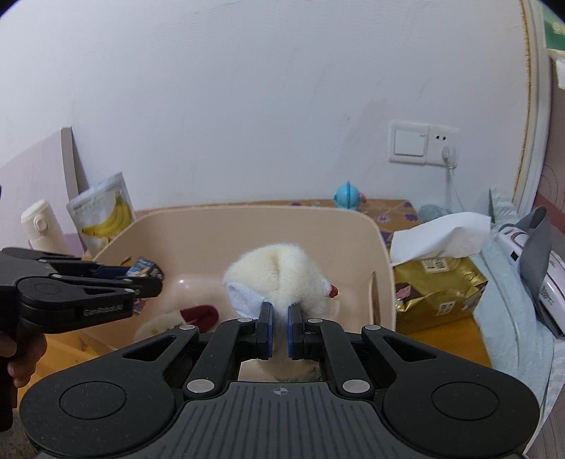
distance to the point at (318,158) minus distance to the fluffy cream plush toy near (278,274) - 37.4 cm
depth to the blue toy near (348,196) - 46.0 cm
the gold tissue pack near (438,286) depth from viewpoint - 24.3 cm
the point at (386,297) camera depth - 18.8 cm
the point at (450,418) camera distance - 3.9 cm
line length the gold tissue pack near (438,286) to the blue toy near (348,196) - 26.0 cm
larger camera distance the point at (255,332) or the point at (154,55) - the point at (154,55)
